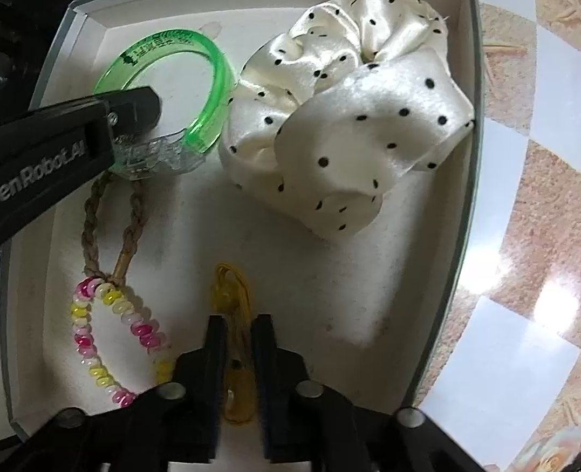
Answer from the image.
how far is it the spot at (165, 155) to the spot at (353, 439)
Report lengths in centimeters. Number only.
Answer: 12.2
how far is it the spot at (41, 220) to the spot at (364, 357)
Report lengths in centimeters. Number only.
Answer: 19.4
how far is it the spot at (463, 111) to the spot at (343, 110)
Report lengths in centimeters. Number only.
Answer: 3.2
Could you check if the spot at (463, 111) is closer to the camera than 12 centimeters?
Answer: Yes
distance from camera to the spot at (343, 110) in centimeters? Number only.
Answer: 7.0
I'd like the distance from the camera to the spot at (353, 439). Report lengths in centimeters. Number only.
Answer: 6.0
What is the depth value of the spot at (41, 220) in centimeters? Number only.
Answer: 16.1
